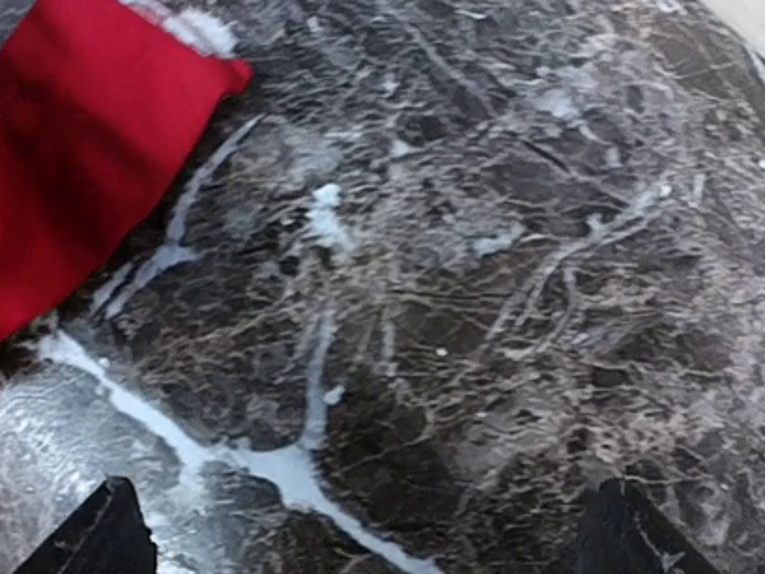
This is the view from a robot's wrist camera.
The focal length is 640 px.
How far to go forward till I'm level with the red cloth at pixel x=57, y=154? Approximately 11.1 cm
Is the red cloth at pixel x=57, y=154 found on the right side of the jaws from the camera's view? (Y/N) N
